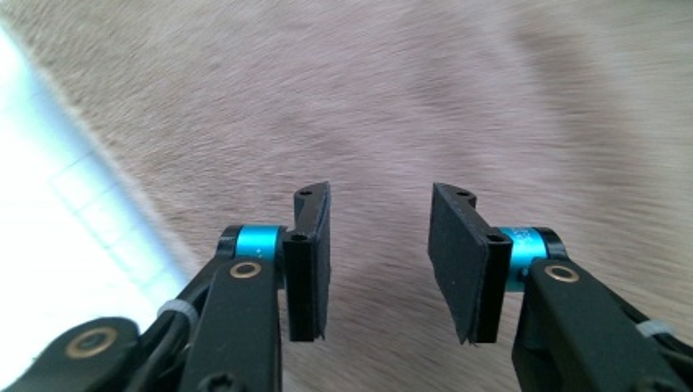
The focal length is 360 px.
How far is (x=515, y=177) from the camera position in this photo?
146 mm

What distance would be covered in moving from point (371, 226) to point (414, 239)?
0.054 ft

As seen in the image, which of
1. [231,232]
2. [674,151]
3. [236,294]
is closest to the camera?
[236,294]

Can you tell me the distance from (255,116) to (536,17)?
0.571 ft

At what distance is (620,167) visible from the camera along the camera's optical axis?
14.8cm

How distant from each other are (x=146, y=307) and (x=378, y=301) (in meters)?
0.078

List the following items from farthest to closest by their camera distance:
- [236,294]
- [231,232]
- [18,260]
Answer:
1. [18,260]
2. [231,232]
3. [236,294]

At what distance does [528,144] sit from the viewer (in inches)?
6.09

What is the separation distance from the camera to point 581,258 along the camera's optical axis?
0.126 metres

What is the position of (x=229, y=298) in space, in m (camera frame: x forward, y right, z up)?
(0.061, -0.020, -0.018)

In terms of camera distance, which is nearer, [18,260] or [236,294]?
[236,294]

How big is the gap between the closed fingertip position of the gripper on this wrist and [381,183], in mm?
33

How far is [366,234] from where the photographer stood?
13.2 cm

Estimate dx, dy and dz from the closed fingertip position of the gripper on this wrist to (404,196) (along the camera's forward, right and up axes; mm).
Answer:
(27, 13, 7)

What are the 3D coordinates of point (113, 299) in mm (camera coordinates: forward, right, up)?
(119, -79, -35)

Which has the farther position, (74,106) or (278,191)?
(74,106)

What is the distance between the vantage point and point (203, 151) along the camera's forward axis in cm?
15.5

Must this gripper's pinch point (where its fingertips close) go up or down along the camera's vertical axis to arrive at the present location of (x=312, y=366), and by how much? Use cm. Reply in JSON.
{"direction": "down", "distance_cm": 4.5}

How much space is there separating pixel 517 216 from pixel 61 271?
0.168 metres

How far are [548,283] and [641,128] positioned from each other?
0.469 feet

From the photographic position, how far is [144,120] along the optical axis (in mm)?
165

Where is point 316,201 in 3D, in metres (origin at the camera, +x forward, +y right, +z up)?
(0.089, -0.008, -0.001)

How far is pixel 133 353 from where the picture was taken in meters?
0.053

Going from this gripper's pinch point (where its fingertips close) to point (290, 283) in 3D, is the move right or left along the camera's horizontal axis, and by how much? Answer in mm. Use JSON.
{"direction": "left", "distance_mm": 21}

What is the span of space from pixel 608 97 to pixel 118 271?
0.226 meters

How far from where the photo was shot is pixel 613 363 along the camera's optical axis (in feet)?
0.162

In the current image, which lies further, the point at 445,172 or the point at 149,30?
the point at 149,30
